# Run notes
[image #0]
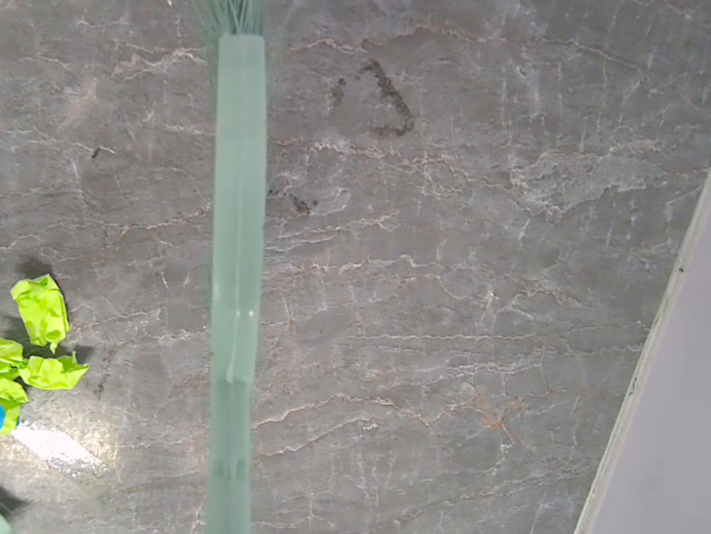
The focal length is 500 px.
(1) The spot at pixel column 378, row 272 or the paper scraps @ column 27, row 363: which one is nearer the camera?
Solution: paper scraps @ column 27, row 363
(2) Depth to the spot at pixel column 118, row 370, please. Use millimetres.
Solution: 246
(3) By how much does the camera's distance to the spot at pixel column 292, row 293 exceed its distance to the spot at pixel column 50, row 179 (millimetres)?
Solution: 65
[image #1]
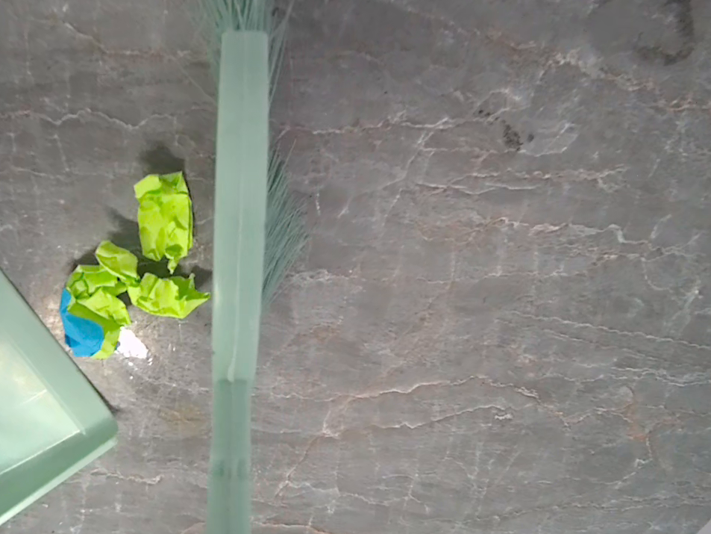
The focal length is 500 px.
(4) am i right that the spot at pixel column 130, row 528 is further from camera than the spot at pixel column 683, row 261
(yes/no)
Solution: no
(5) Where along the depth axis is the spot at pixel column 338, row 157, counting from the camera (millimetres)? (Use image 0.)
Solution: 280
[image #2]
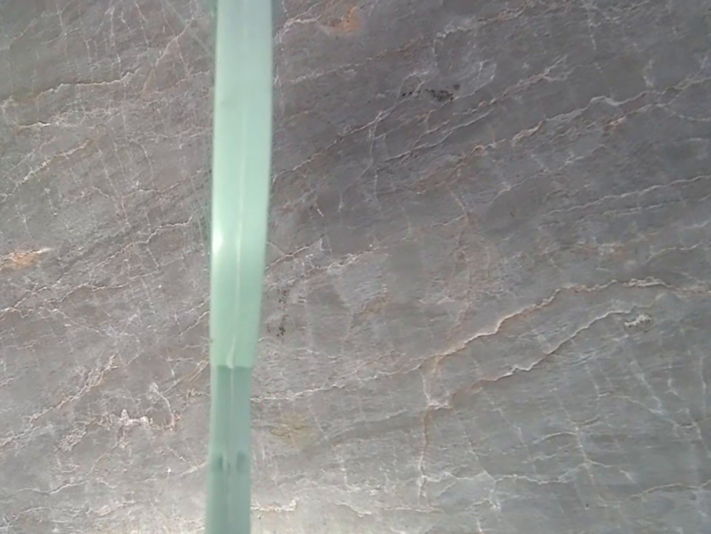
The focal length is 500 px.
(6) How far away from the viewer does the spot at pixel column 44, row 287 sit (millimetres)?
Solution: 287
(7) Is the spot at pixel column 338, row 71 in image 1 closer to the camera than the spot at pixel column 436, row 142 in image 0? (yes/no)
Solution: yes
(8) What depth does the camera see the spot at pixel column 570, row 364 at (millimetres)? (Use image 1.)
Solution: 292
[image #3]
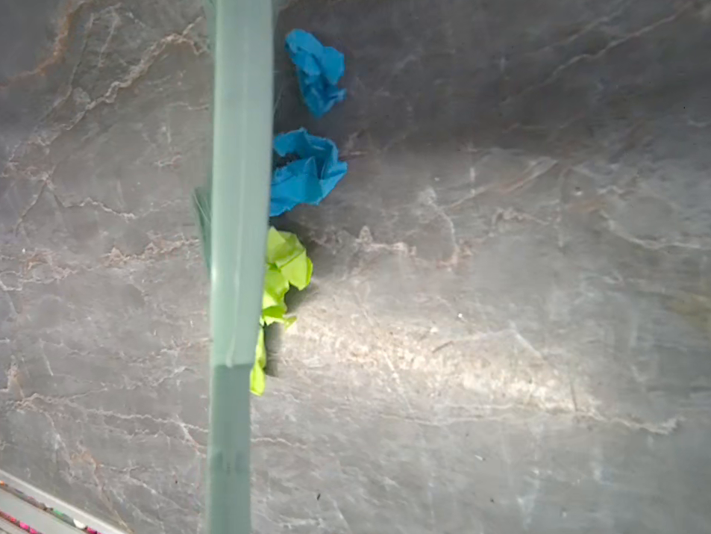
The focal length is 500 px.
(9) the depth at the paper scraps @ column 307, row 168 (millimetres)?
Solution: 189
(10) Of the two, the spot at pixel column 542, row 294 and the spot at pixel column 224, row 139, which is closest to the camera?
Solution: spot at pixel column 224, row 139
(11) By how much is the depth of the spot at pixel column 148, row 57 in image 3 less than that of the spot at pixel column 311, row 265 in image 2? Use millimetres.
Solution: 79
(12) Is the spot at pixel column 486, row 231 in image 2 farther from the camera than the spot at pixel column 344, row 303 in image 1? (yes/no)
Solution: yes
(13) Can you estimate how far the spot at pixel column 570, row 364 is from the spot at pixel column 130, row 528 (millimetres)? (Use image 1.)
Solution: 242
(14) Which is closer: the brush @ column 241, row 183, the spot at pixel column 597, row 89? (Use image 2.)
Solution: brush @ column 241, row 183
